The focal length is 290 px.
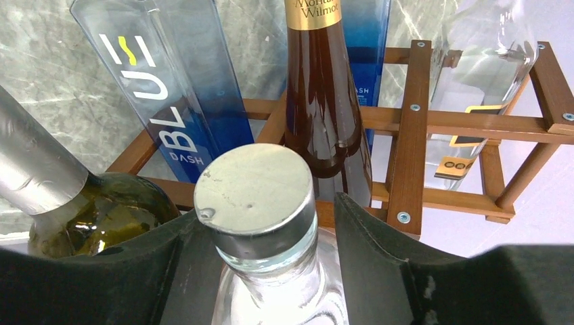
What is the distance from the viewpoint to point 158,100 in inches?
7.59

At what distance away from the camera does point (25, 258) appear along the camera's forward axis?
40mm

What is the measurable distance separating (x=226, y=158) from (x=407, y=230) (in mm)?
121

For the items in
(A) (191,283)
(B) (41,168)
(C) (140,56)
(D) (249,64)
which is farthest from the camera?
(D) (249,64)

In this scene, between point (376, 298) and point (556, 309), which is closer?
point (556, 309)

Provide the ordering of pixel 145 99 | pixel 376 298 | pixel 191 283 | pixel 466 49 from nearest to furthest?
pixel 376 298, pixel 191 283, pixel 145 99, pixel 466 49

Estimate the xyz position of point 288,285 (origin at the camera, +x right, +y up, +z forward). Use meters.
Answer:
(-0.002, -0.044, 0.104)

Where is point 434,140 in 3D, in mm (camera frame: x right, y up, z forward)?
(145, 21, 299)

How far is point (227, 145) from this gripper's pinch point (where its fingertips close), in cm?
10.6

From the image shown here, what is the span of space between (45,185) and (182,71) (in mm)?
92

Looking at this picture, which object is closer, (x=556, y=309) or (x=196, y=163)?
(x=556, y=309)

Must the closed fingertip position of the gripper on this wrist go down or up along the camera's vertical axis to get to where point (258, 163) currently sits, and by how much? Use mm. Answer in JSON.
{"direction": "up", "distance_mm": 18}

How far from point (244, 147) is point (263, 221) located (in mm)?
28

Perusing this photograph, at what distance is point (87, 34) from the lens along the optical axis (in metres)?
0.166

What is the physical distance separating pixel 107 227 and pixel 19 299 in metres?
0.121

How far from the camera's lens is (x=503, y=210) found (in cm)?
28.7

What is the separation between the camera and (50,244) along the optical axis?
13.5 centimetres

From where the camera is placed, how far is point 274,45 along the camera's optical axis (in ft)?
1.028

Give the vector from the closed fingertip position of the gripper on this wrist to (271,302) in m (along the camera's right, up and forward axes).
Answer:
(-0.003, -0.038, -0.032)

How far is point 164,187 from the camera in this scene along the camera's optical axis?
0.709ft

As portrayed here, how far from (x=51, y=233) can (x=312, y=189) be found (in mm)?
129

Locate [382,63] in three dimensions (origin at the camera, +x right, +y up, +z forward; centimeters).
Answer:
(7.9, 8.6, 25.8)

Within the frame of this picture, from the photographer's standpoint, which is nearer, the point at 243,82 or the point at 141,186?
the point at 141,186

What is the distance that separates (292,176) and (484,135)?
0.211 m

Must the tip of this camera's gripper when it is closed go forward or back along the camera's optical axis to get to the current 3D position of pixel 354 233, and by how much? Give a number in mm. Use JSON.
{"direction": "back", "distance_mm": 53}

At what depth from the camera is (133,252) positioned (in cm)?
7.1

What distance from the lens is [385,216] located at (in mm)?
179
